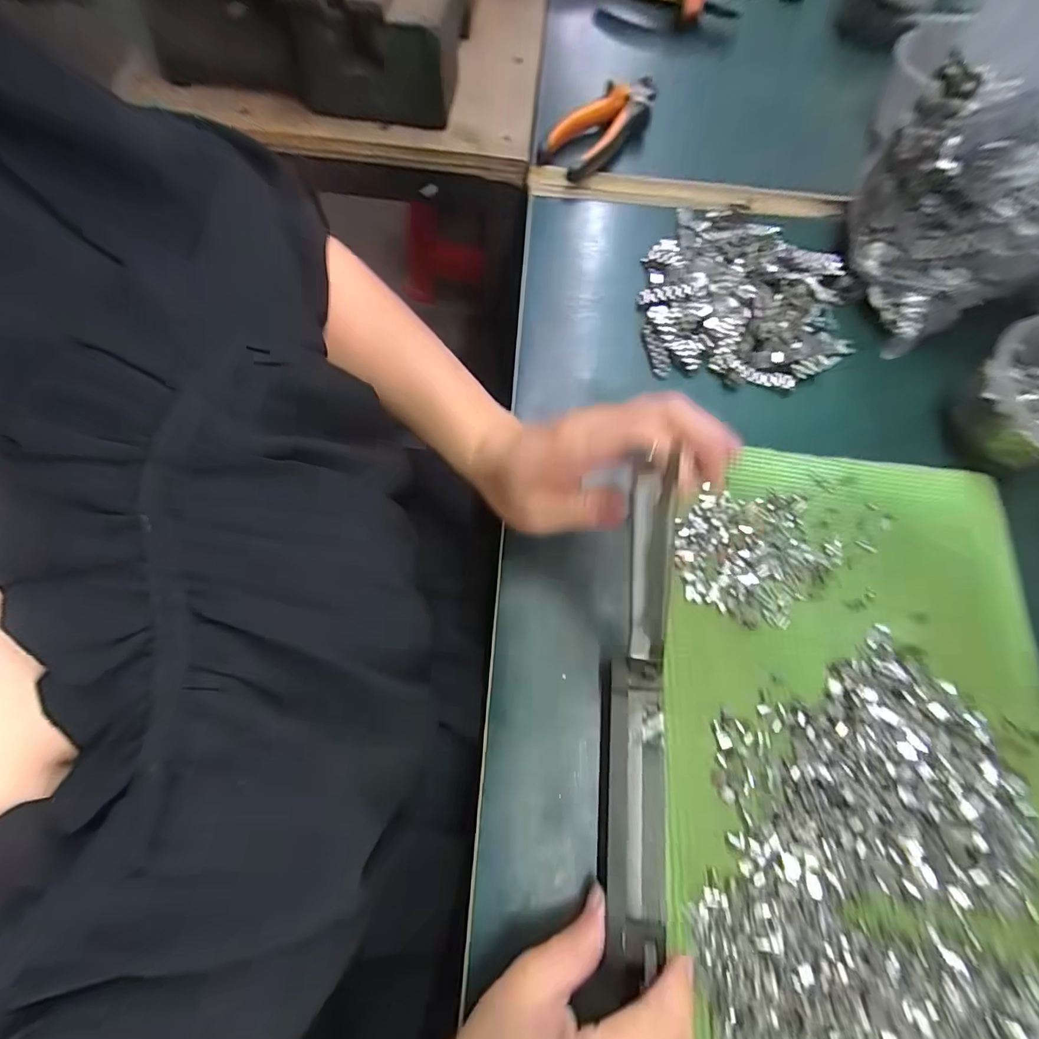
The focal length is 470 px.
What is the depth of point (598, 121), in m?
0.42
